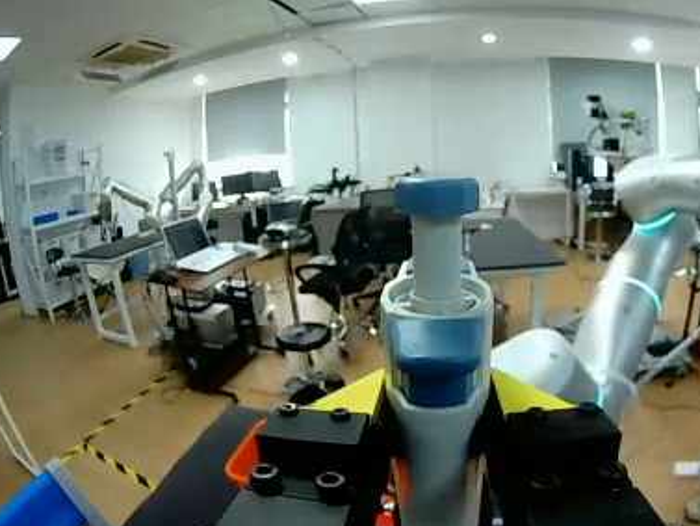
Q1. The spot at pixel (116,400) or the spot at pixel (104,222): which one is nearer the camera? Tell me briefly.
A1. I'd say the spot at pixel (116,400).

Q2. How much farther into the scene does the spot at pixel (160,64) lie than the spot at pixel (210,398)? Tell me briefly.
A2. 1.80m farther.

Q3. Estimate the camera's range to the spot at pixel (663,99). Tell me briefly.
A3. Looks like 3.76m.

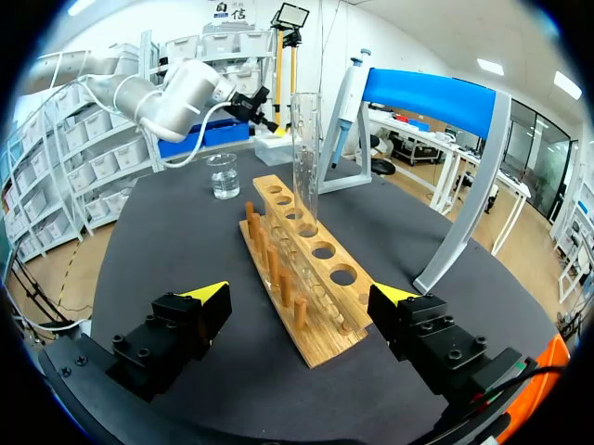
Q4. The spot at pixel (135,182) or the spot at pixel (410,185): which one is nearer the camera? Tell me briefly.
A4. I'd say the spot at pixel (135,182).

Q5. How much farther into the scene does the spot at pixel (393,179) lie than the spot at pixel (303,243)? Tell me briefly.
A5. 2.18m farther.

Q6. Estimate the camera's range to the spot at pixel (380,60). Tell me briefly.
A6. Looks like 2.24m.

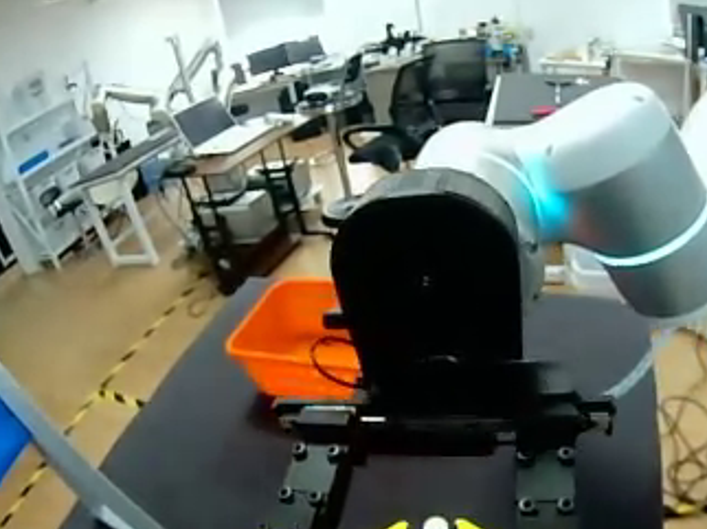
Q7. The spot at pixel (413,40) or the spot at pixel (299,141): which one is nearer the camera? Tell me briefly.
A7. I'd say the spot at pixel (413,40).

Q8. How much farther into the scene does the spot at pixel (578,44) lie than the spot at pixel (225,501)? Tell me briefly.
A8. 3.57m farther.

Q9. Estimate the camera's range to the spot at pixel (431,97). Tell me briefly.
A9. Looks like 2.77m.

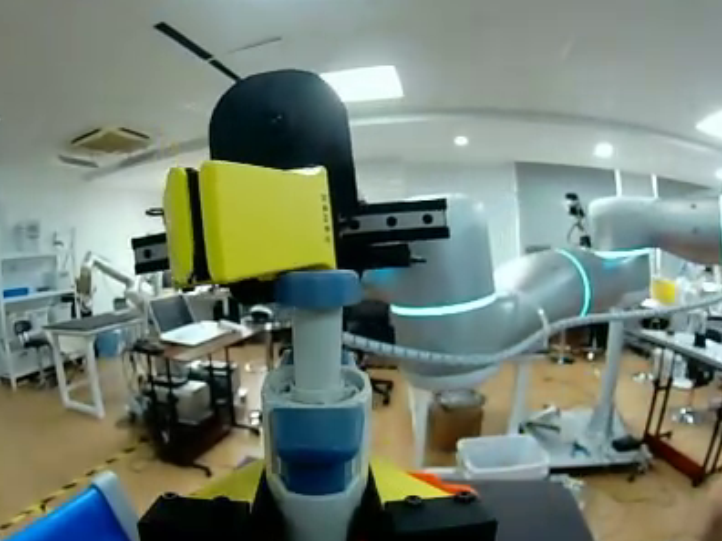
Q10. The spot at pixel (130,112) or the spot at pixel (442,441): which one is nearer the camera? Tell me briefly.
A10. I'd say the spot at pixel (442,441).

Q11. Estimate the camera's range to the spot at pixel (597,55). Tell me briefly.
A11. Looks like 2.05m.

